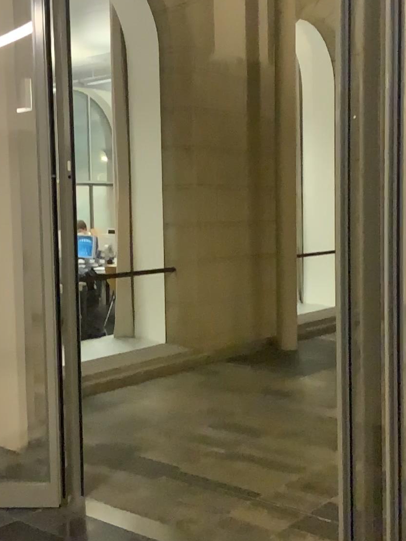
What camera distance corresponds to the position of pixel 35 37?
12.4 feet

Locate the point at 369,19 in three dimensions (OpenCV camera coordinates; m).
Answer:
(0.61, -0.92, 2.80)

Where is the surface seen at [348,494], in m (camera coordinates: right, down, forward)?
(0.57, 0.88, 3.07)

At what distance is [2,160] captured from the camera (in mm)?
4630

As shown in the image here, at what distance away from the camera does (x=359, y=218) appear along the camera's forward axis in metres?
2.90

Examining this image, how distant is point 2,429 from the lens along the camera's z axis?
15.3ft

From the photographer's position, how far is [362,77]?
2.88m

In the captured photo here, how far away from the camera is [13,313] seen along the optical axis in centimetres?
471

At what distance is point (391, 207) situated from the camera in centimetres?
283

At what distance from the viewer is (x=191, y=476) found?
4.28 metres

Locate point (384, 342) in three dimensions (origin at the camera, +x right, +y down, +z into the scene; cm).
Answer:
(67, 26, 287)

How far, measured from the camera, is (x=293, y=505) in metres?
3.86
